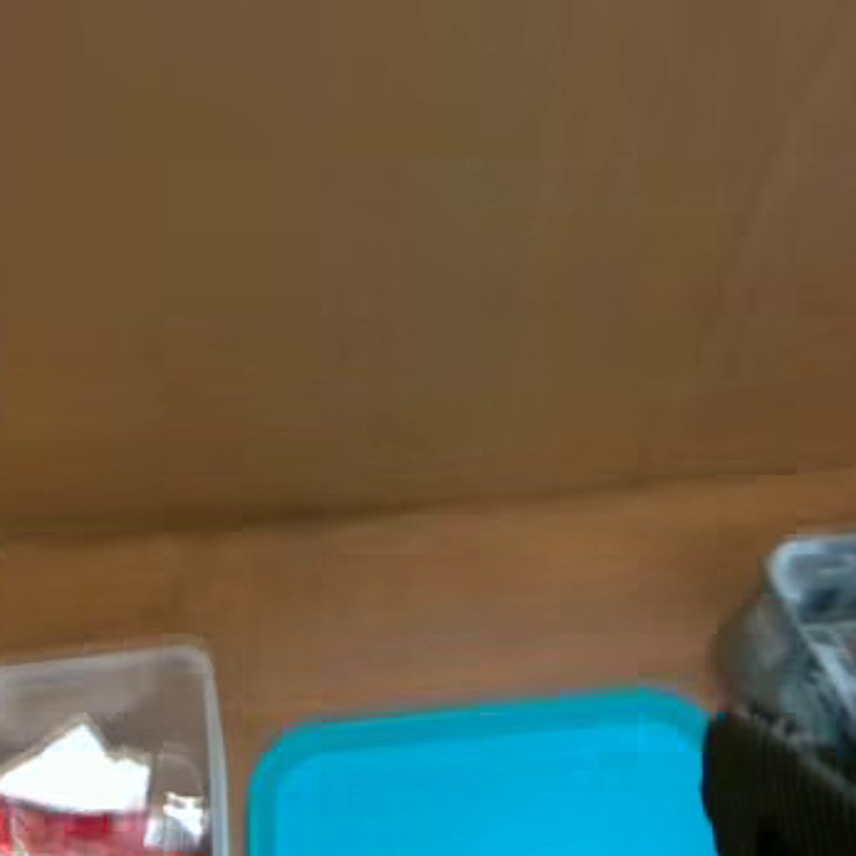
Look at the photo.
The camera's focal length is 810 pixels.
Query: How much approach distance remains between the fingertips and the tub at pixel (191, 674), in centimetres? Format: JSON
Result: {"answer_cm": 29.7}
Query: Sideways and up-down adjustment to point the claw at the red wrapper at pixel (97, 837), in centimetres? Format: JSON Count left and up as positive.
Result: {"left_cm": 13.1, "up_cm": -33.1}
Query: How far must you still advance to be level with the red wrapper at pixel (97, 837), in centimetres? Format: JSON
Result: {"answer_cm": 24.2}
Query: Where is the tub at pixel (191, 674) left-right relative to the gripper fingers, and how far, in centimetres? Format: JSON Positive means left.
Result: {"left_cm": 7.9}
